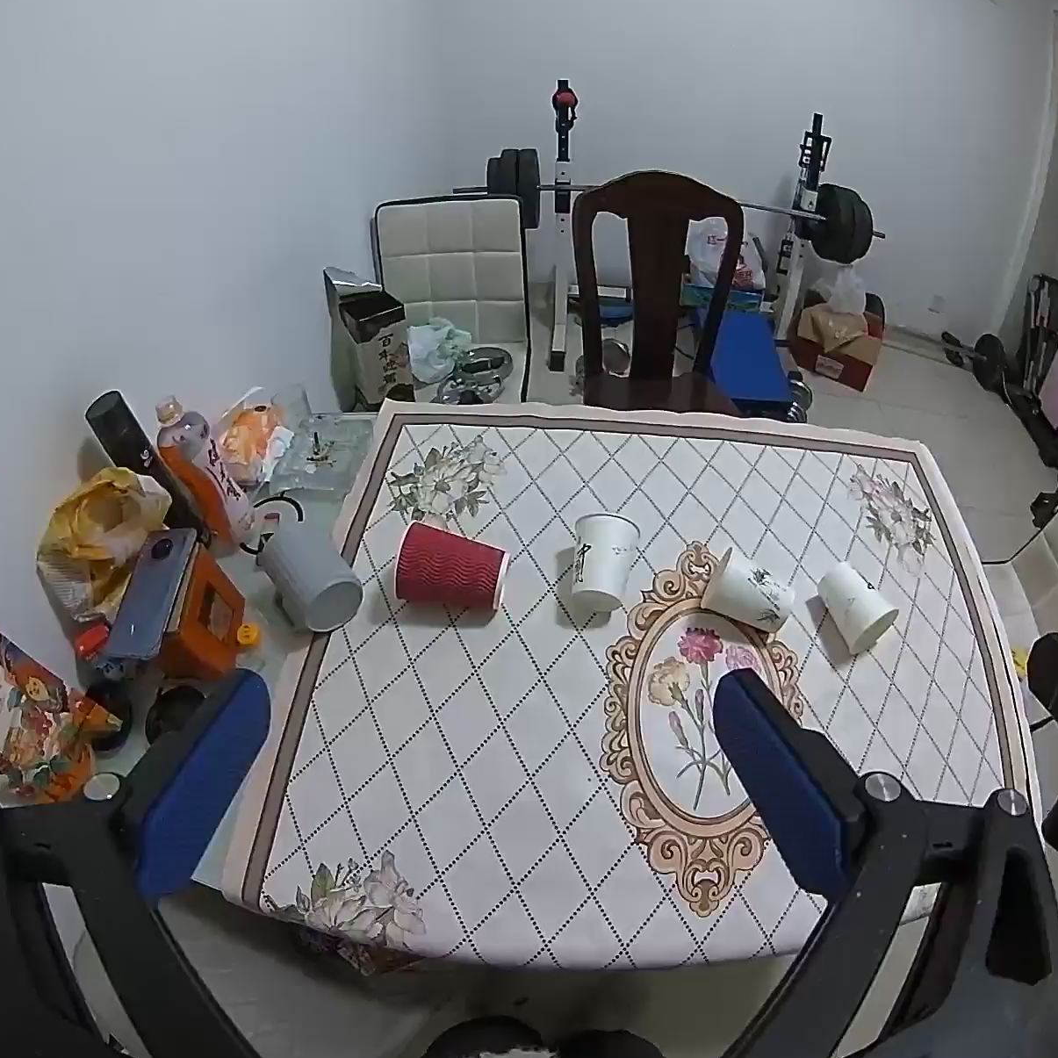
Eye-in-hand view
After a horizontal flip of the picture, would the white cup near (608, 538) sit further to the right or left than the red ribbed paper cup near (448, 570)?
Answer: left
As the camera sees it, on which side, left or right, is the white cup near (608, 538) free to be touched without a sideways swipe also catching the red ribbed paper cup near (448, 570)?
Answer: right
